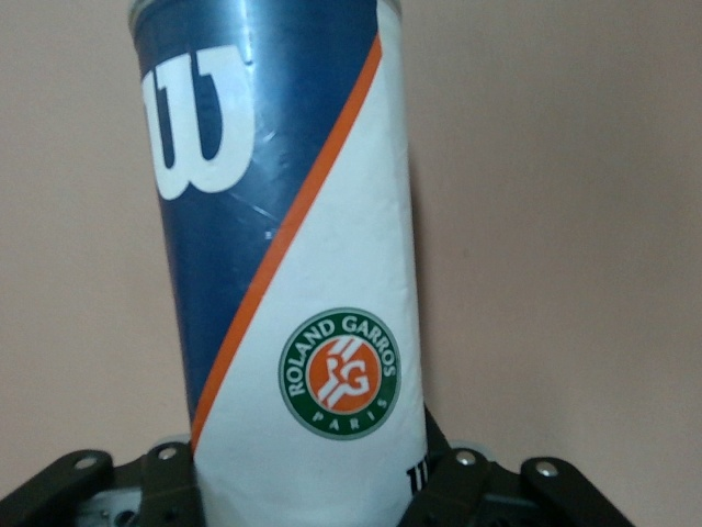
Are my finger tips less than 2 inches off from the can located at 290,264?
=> nope
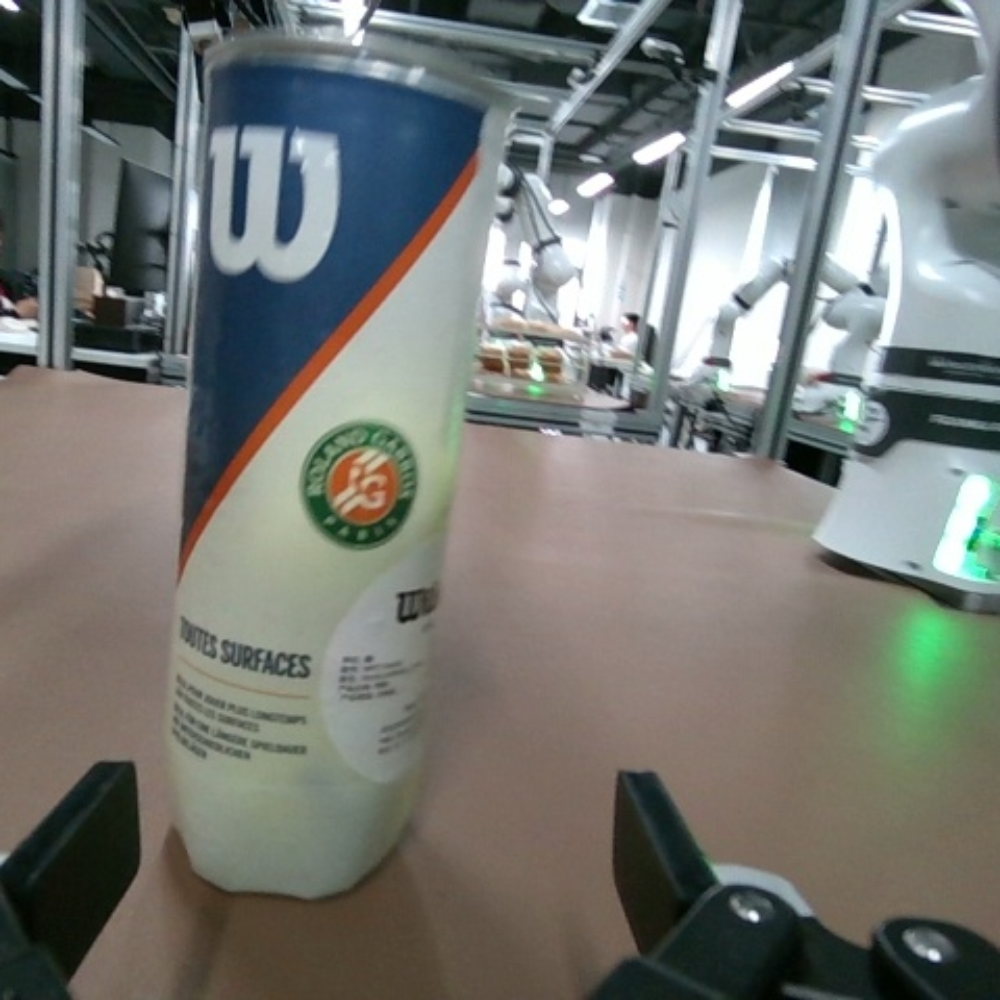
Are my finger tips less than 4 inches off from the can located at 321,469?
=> yep
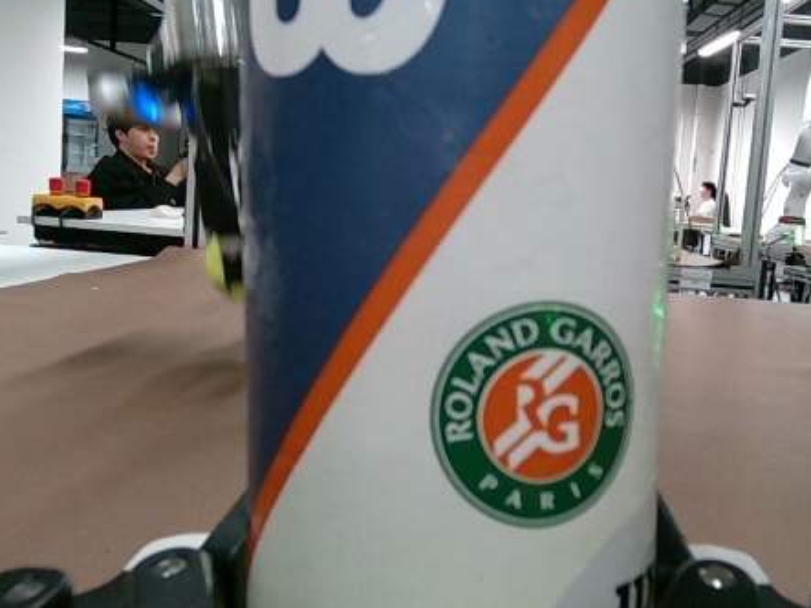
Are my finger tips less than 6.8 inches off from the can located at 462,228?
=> yep
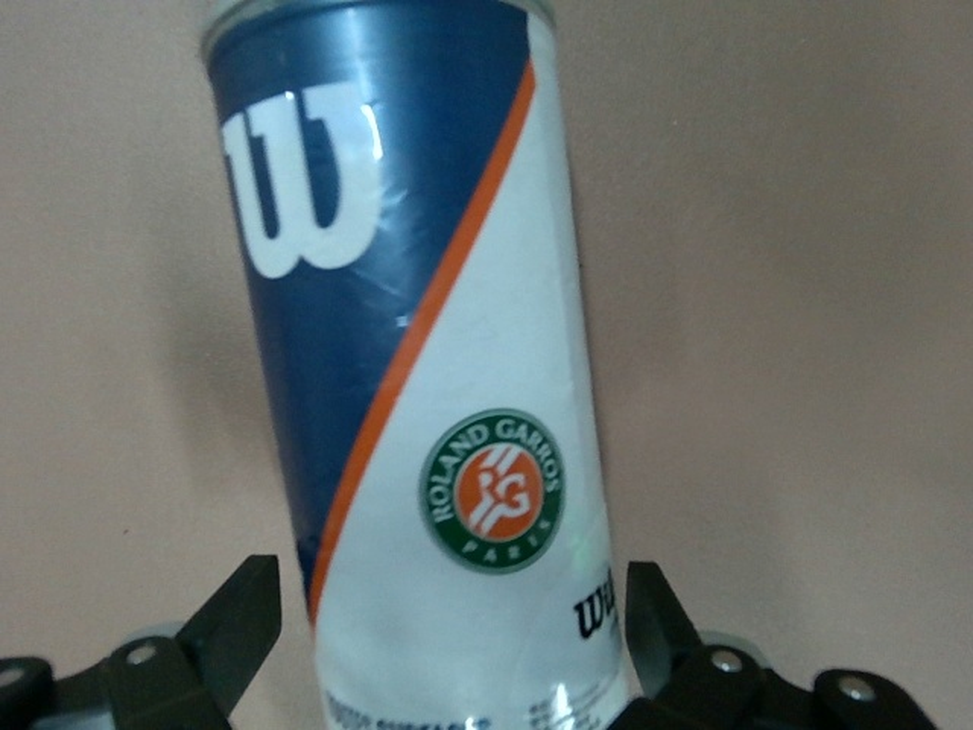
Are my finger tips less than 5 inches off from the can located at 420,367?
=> yep
